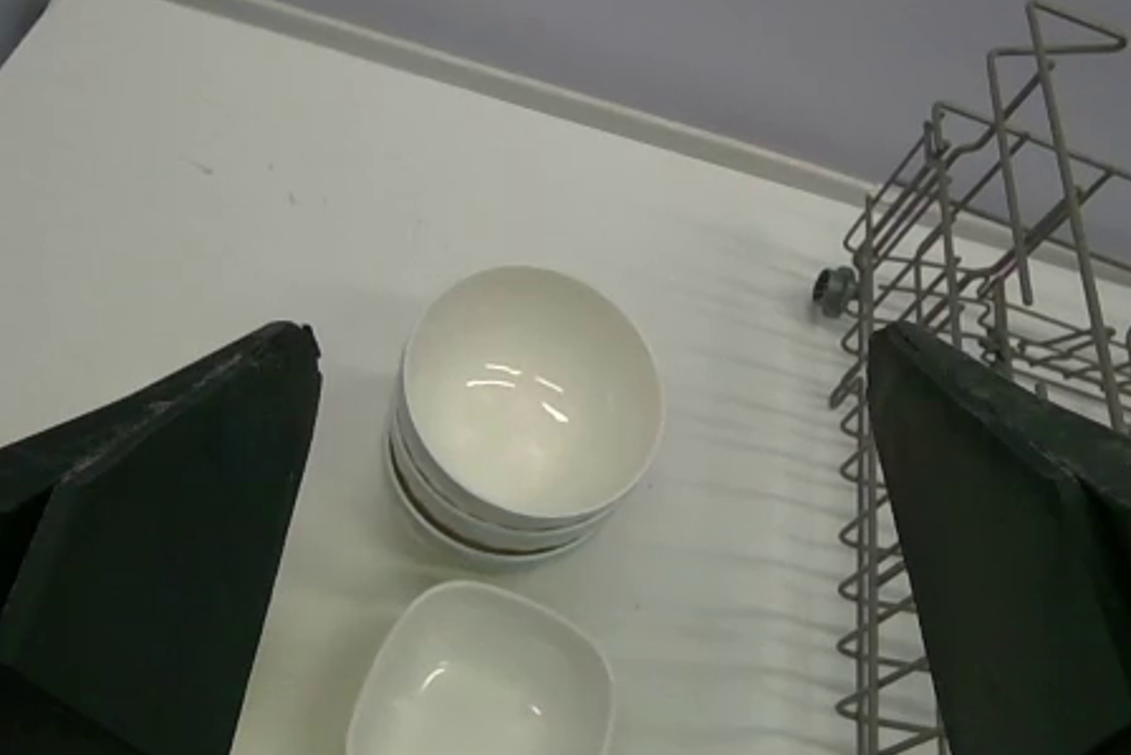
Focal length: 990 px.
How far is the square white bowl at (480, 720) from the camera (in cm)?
41.1
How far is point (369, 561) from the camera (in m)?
0.462
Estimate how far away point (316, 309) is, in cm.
53.9
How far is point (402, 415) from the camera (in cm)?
41.3
